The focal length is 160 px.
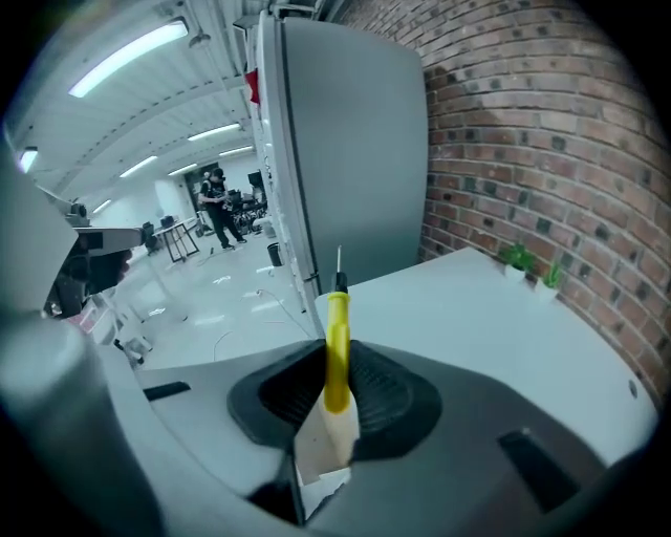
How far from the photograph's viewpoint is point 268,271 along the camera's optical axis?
191.7 centimetres

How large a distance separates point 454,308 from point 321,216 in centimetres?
40.9

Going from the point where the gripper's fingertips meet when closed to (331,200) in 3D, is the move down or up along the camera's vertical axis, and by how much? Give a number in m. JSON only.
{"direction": "up", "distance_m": 0.241}

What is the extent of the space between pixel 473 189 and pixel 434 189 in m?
0.175

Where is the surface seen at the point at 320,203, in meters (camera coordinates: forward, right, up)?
(0.429, -0.044, 0.175)

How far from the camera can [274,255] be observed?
6.225 feet

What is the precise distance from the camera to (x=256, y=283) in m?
1.721

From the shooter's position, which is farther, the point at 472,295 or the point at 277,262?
the point at 277,262

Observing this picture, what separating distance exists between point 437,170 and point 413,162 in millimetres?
149

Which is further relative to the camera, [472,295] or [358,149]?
[358,149]

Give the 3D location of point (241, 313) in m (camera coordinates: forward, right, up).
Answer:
(1.348, -0.894, -0.446)

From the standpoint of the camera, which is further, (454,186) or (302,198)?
(454,186)

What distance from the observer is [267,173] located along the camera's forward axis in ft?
2.478

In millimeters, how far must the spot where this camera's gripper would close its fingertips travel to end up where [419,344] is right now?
213

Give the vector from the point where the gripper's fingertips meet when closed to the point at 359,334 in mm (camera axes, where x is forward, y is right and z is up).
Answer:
(164, 49, -69)

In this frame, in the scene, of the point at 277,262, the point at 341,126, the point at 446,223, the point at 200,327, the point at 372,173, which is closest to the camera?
the point at 341,126

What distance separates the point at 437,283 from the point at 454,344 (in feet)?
0.571

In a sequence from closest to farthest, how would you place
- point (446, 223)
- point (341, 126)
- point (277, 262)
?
point (341, 126)
point (446, 223)
point (277, 262)

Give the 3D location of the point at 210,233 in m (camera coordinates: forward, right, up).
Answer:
(3.669, -3.465, 0.904)

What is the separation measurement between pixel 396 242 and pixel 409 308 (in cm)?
37.0

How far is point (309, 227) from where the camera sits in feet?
1.475

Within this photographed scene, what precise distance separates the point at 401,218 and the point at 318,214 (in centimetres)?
32.4

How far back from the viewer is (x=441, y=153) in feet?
1.551

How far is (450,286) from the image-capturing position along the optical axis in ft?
1.120

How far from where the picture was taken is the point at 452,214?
531mm

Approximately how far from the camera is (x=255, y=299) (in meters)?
1.491

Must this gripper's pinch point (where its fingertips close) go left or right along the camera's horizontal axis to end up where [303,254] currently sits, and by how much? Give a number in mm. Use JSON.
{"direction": "left", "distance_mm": 91}
